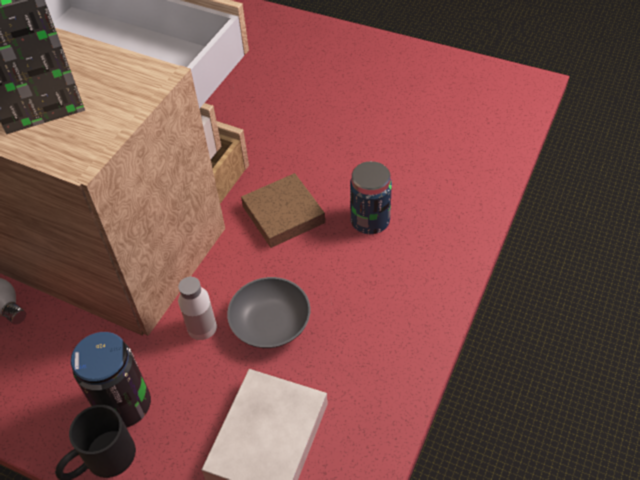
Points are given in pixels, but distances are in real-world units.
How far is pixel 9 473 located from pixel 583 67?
76.70 inches

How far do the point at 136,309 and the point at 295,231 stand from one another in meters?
0.290

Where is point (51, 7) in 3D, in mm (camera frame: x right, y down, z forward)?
(-432, -374, 1259)

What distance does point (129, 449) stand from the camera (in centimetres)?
103.0

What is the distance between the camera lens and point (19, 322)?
3.837 feet

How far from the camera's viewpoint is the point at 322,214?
4.163 feet

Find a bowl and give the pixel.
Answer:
[269, 312]

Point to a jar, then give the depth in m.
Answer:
[370, 197], 1.196 m

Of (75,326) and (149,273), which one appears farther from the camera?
(75,326)

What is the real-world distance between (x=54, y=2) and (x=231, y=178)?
1.307ft

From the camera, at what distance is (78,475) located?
1019 mm

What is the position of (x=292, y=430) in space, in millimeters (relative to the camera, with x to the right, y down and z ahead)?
(-36, 251, 1031)

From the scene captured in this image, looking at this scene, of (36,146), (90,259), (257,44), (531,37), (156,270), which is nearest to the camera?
(36,146)

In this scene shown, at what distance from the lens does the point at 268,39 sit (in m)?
1.595

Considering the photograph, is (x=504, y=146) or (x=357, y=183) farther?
(x=504, y=146)

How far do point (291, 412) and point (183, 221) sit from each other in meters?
0.322

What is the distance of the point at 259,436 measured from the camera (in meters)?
1.028

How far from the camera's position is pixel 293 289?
1.183 metres

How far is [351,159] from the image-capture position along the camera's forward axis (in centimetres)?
137.7
